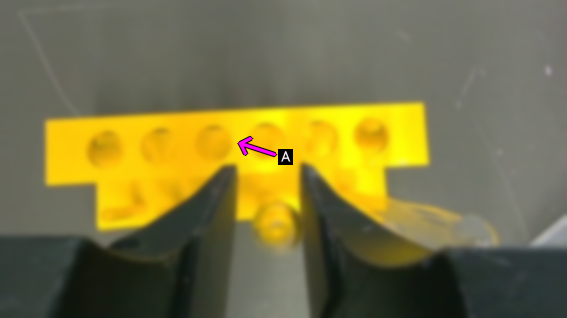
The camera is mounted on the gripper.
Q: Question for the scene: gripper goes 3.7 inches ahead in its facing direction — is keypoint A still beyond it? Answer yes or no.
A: No
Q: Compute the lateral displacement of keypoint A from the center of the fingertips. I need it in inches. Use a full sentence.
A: Compared with the fingertips, keypoint A sits off to the side by 0.6 inches left.
